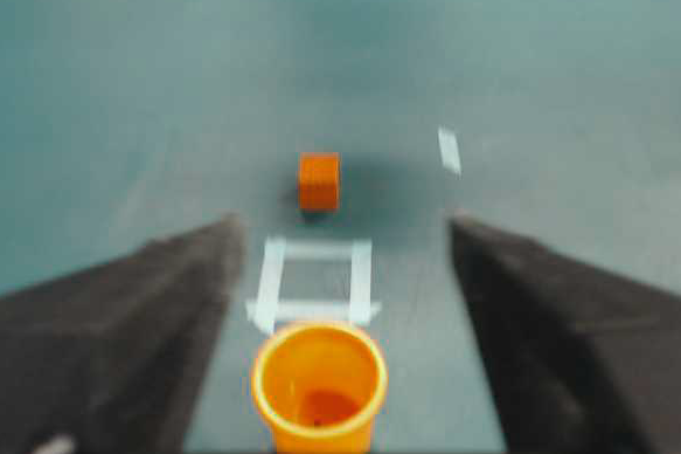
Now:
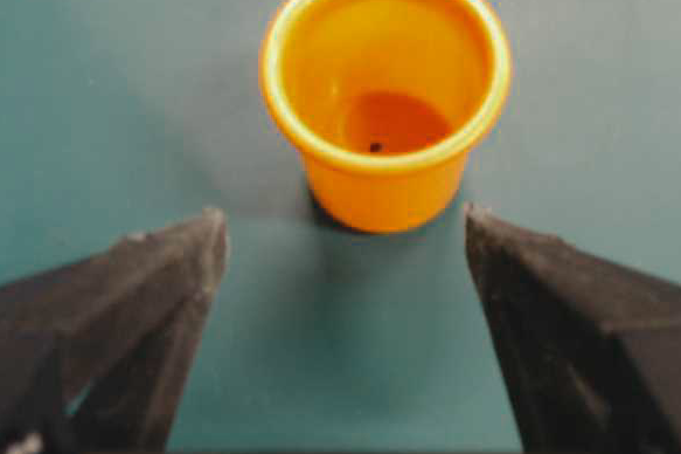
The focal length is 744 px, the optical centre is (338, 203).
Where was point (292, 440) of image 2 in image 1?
out of view
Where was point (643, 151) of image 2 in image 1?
[481, 425]
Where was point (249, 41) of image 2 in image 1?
[239, 359]
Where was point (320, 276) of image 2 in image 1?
out of view
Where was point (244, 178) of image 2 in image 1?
[237, 448]
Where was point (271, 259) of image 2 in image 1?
out of view
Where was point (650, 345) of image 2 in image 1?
on the gripper
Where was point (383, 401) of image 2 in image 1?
out of view
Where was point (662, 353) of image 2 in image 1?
on the gripper
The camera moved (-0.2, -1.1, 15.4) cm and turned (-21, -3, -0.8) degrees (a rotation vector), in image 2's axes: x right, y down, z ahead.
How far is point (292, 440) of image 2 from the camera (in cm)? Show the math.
Match in image 1: out of view, so can't triangulate
Estimated depth ~ 18.9 cm
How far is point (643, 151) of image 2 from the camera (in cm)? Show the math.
Match in image 1: (481, 425)
Lens distortion: small
With the camera's turn undone = (481, 425) rotated by (21, 3, 0.8) degrees = (515, 149)
Disparity in x = 515 - 643 = -128 px
Pixels from centre = 515 - 338 = 177 px
Depth = (focal length * move right - pixels from centre * move ahead) / disparity = (744 * (-0.2) - 177 * 15.4) / (-128) = (-148.8 - 2725.8) / (-128) = -2874.6 / (-128) = 22.5 cm
